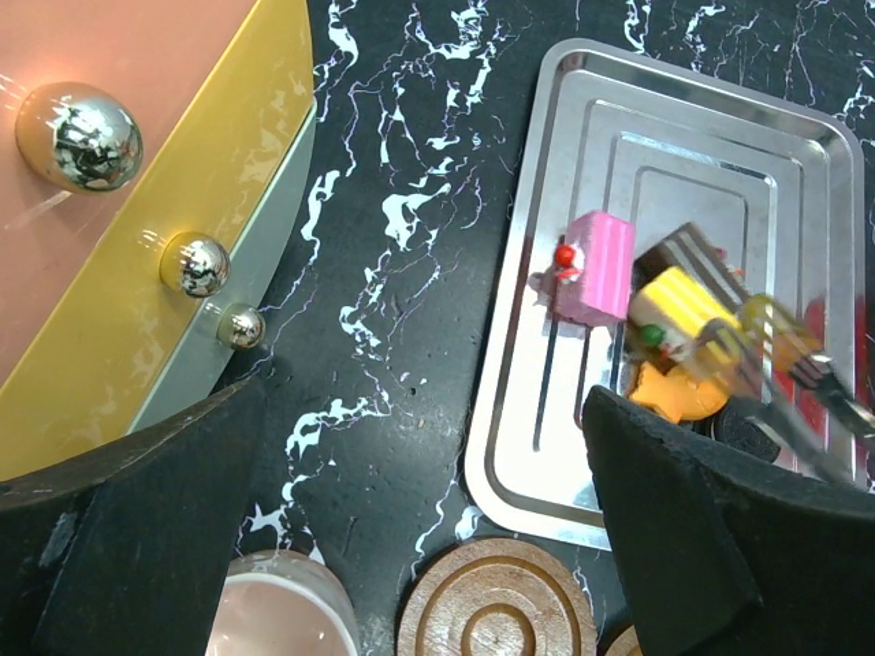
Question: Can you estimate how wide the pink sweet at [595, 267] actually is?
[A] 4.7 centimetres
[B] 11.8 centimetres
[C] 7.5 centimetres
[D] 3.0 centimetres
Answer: A

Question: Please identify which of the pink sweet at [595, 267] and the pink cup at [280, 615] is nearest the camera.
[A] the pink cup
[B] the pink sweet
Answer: A

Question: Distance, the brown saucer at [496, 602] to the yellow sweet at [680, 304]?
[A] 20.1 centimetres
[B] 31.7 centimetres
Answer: A

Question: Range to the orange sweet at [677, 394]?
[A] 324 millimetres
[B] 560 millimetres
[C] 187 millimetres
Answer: A

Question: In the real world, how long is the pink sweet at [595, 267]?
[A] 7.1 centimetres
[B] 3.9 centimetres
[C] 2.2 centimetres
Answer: A

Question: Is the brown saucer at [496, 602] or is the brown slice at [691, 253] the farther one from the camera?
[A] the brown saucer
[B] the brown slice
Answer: B

